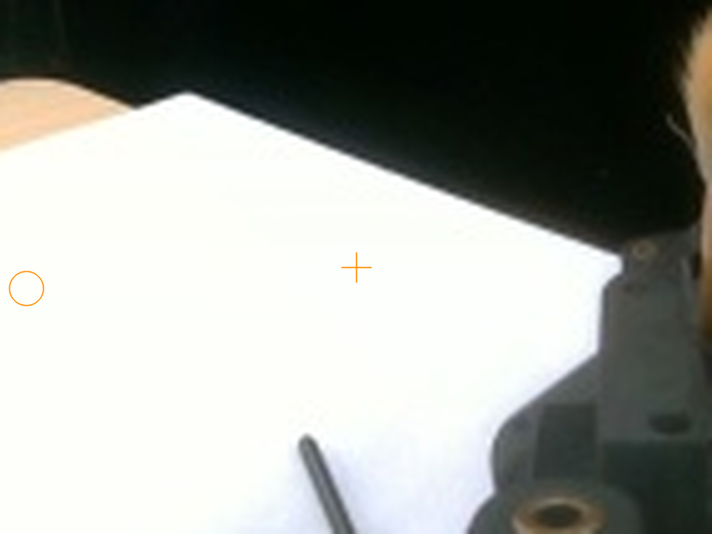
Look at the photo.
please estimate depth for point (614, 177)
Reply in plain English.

Its depth is about 1.137 m.

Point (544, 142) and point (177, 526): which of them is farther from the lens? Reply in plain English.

Looks like point (544, 142).

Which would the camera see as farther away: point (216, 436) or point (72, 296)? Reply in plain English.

That's point (72, 296).

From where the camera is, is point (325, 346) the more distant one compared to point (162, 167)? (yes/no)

No.

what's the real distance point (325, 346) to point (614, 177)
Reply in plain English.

That's roughly 0.782 m.

